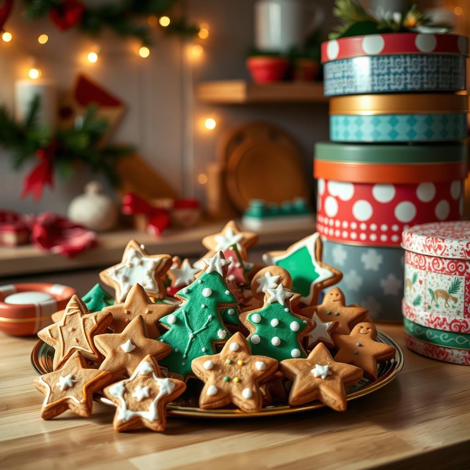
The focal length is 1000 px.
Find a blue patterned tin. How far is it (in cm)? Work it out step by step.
Position in the image: (395, 73)
Edges: (325, 77), (464, 70)
Apparent size = √((464 - 325)² + (77 - 70)²) = 139 px
Actual size ≈ 15.4 cm
Distance = focal length × actual size / apparent size = 1000 × 15.4 / 139 = 110.8 cm
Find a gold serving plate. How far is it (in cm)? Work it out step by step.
Position in the image: (273, 410)
Edges: (34, 367), (389, 382)
Apparent size = √((389 - 34)² + (382 - 367)²) = 355 px
Actual size ≈ 31.3 cm
Distance = focal length × actual size / apparent size = 1000 × 31.3 / 355 = 88.2 cm
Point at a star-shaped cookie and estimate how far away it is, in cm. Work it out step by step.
Position in the image: (233, 376)
Edges: (202, 388), (276, 361)
Apparent size = √((276 - 202)² + (388 - 361)²) = 79 px
Actual size ≈ 6.7 cm
Distance = focal length × actual size / apparent size = 1000 × 6.7 / 79 = 84.8 cm
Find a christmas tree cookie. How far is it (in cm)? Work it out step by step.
Position in the image: (198, 317)
Edges: (173, 374), (223, 256)
Apparent size = √((223 - 173)² + (374 - 256)²) = 128 px
Actual size ≈ 11.4 cm
Distance = focal length × actual size / apparent size = 1000 × 11.4 / 128 = 89.1 cm
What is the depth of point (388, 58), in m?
1.092
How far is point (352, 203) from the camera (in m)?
1.138
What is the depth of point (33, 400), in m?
0.905
